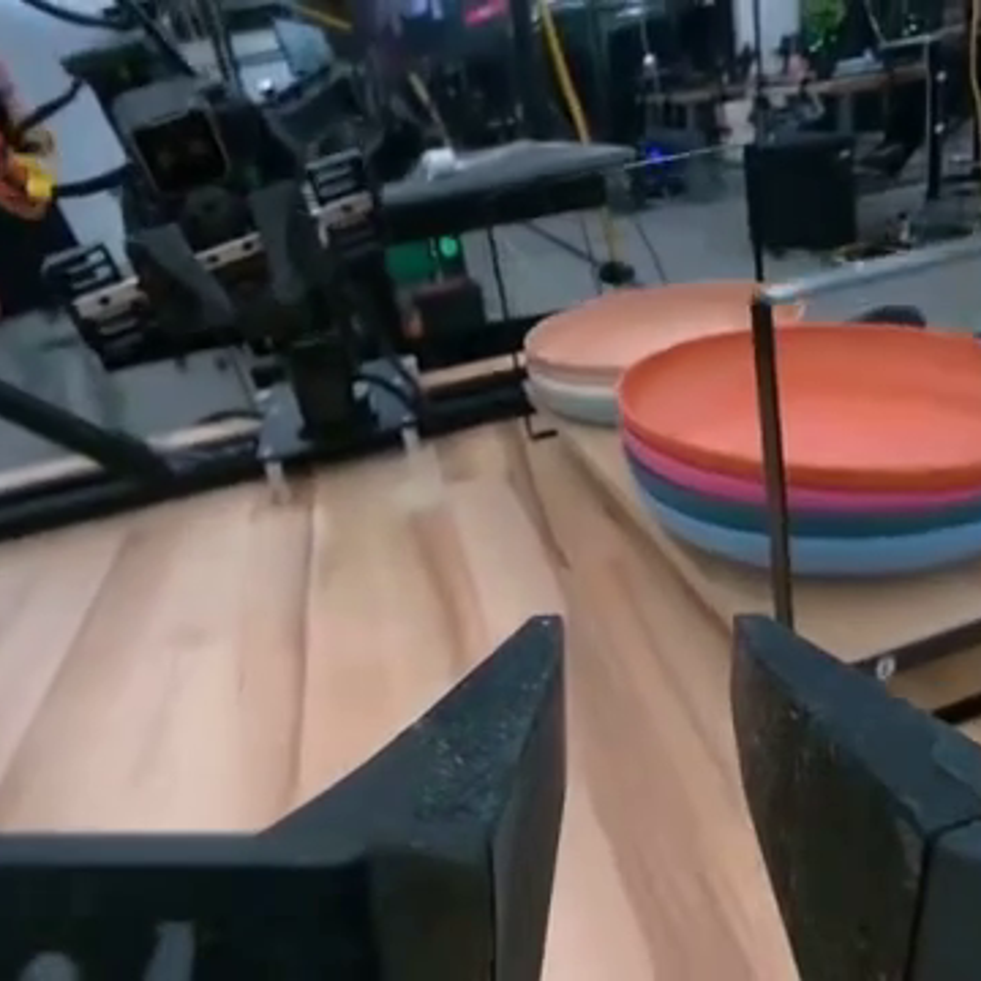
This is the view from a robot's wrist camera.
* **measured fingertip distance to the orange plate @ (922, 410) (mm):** 362
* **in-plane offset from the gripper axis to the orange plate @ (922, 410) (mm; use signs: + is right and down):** [155, 57]
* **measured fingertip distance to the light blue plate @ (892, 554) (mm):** 238
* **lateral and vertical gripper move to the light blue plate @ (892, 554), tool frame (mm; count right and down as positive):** [103, 79]
